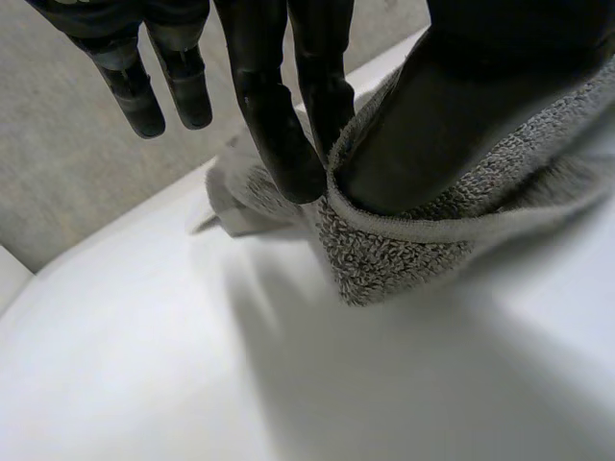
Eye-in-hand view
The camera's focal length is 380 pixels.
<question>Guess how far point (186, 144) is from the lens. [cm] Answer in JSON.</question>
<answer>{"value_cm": 64.8}</answer>
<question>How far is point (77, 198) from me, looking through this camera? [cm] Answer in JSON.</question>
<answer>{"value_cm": 62.6}</answer>
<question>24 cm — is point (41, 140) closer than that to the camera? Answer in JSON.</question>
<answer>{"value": false}</answer>
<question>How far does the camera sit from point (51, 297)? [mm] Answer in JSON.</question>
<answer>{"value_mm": 463}</answer>
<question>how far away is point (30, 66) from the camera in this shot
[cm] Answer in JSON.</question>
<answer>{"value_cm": 54.7}</answer>
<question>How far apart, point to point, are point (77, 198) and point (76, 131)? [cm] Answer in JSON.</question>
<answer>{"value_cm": 11.1}</answer>
